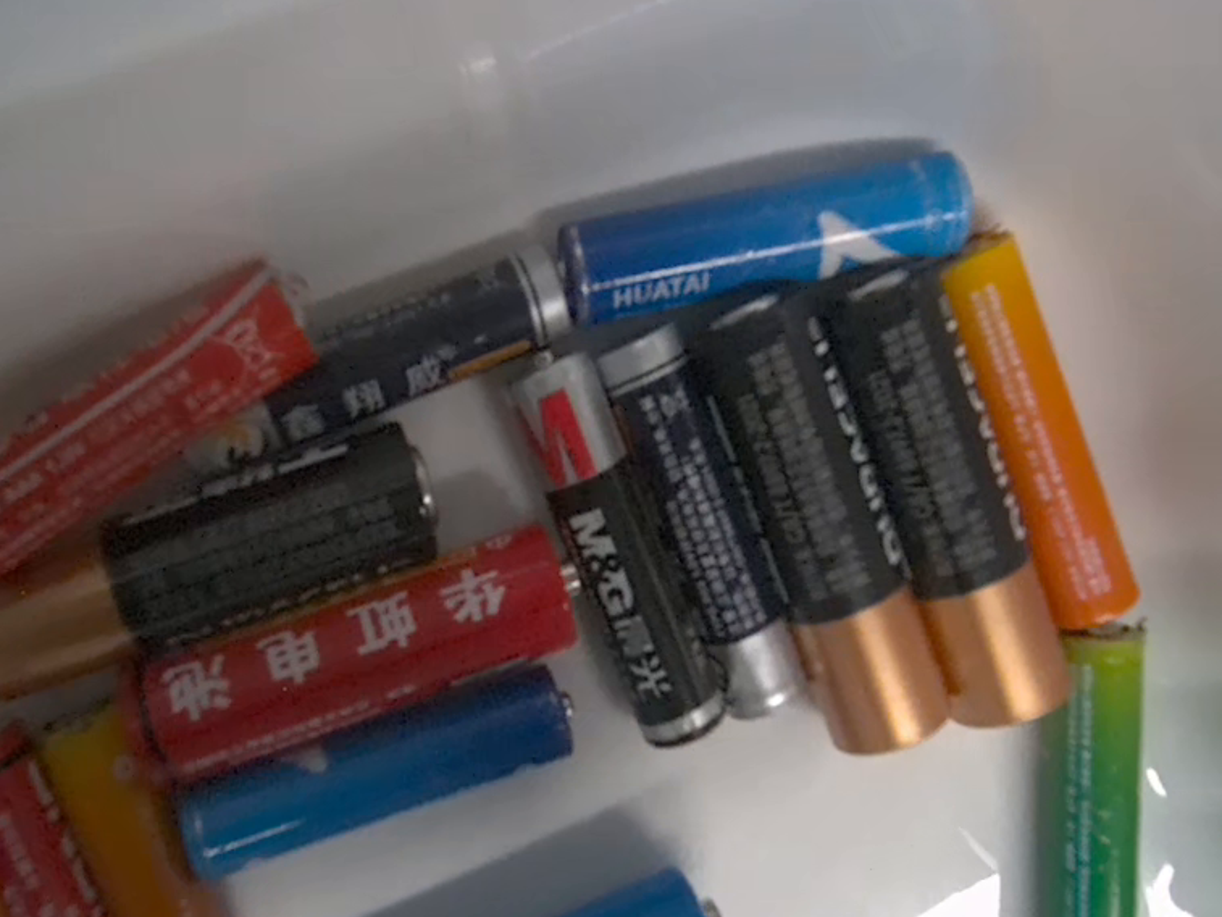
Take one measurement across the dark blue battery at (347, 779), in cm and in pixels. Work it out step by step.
Actual size ≈ 4.3 cm
Endpoints: (183, 838), (566, 702)
Apparent size = √((566 − 183)² + (838 − 702)²) = 406 px
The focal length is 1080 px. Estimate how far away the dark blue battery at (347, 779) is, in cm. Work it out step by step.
Distance from the camera = focal length × actual size ÷ apparent size = 1080 × 4.3 ÷ 406 = 11.4 cm
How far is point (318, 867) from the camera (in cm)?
12.3
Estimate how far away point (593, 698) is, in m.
0.124
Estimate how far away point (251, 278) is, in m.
0.106
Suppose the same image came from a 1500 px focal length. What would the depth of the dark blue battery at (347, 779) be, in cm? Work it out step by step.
Distance from the camera = focal length × actual size ÷ apparent size = 1500 × 4.3 ÷ 406 = 15.9 cm
